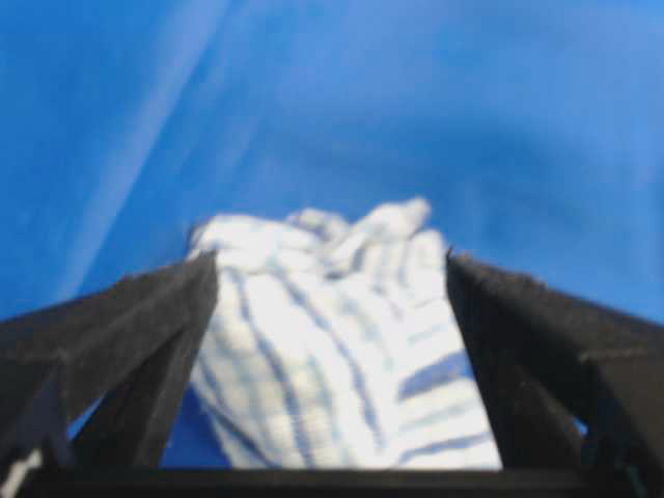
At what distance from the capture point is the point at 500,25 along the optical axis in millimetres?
438

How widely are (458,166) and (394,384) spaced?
0.515ft

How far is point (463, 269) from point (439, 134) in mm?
244

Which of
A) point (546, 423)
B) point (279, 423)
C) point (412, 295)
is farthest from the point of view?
point (412, 295)

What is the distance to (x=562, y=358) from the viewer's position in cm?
9.8

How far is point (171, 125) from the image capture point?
1.201ft

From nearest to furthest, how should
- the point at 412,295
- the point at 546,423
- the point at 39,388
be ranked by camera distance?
the point at 39,388
the point at 546,423
the point at 412,295

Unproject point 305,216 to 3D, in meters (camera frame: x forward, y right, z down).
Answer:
(0.335, -0.007, -0.014)

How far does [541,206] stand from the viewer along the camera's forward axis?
355 mm

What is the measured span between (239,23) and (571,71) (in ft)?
0.699

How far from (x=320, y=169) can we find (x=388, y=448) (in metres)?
0.165

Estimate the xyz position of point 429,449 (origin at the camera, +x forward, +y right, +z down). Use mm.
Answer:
(256, 42, 80)

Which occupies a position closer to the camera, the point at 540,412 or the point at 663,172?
the point at 540,412

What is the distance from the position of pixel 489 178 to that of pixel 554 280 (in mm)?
68

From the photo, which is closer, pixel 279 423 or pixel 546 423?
pixel 546 423

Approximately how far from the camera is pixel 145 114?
1.209ft

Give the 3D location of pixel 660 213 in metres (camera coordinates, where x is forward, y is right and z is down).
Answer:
(0.358, 0.185, -0.017)

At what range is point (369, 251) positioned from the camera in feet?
0.998

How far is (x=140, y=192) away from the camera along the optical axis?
33.9 cm

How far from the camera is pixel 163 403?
0.133 metres

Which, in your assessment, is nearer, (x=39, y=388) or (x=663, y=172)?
(x=39, y=388)

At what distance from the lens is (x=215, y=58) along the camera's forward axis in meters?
0.399

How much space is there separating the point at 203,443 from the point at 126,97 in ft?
0.669
